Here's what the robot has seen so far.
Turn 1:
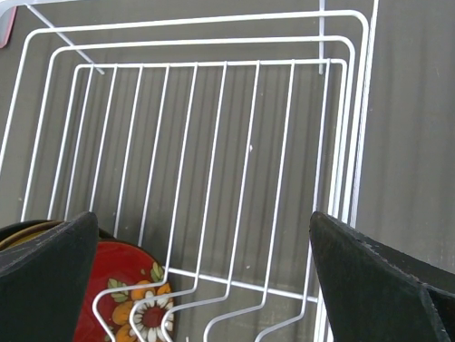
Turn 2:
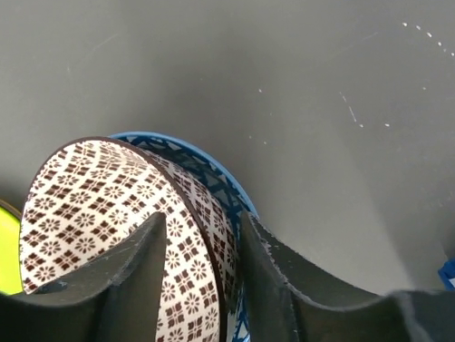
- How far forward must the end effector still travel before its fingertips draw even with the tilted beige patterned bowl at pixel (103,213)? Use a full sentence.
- In the gripper's forward direction, the gap from the tips to the tilted beige patterned bowl at pixel (103,213) measures 16 millimetres.
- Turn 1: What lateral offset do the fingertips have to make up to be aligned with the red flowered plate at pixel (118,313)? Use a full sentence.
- Seen from the wrist camera, the red flowered plate at pixel (118,313) is offset from the fingertips by 75 millimetres left.
